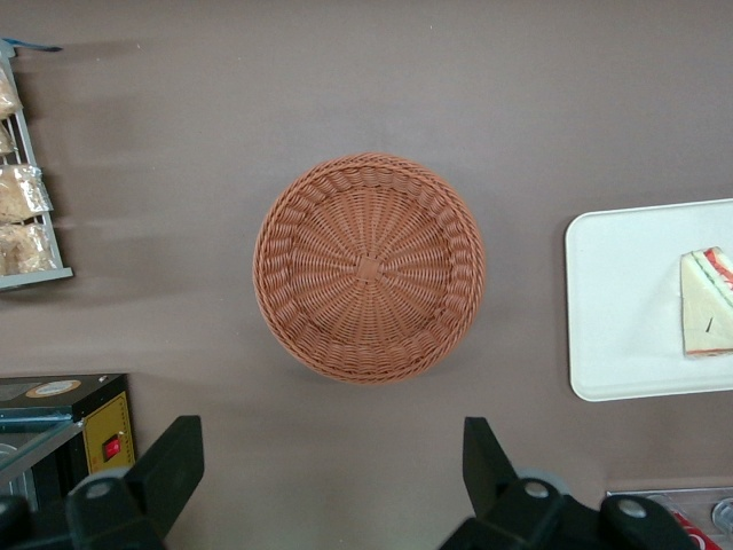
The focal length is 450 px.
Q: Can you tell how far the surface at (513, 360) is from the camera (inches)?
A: about 24.8 inches
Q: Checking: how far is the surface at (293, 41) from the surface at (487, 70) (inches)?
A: about 10.1 inches
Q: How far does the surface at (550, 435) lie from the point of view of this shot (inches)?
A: about 25.3 inches
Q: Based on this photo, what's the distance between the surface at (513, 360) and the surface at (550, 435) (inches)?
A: about 5.0 inches
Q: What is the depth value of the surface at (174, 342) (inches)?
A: about 25.2 inches
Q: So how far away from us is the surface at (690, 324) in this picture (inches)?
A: about 24.1 inches
